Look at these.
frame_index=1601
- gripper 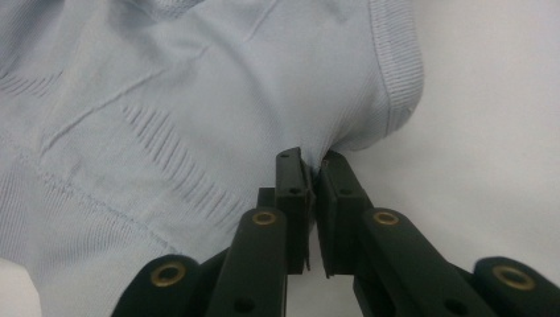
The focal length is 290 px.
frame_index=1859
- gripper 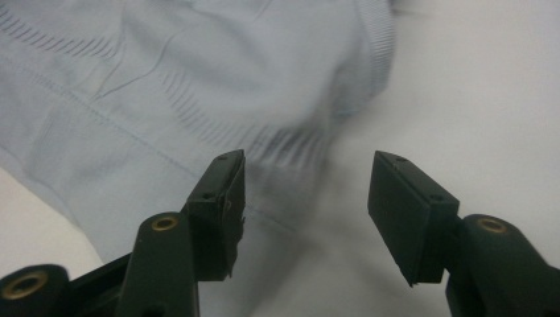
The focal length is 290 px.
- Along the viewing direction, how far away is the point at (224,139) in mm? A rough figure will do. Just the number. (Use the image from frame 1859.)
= 153
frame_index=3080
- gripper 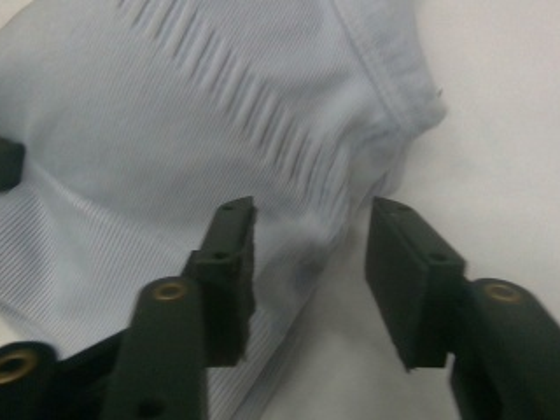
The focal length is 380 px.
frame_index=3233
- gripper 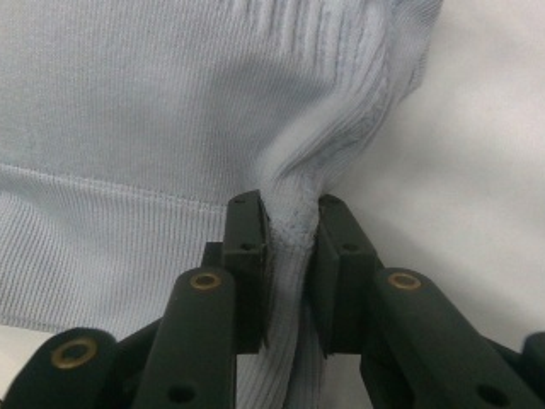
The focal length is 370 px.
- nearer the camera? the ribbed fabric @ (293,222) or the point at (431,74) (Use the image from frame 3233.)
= ribbed fabric @ (293,222)
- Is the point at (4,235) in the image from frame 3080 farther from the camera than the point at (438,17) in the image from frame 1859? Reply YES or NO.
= NO
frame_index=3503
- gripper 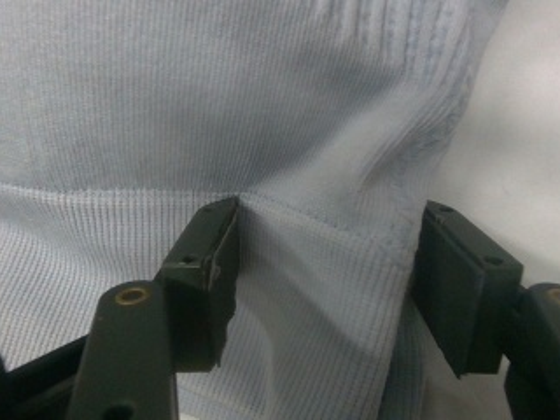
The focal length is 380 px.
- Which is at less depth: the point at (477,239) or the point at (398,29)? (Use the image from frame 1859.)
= point at (477,239)
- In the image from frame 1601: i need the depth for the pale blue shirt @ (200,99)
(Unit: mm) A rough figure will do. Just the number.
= 132
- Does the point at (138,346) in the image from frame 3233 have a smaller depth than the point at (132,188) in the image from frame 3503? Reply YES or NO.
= YES
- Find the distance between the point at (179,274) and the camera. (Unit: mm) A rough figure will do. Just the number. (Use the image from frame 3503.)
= 71
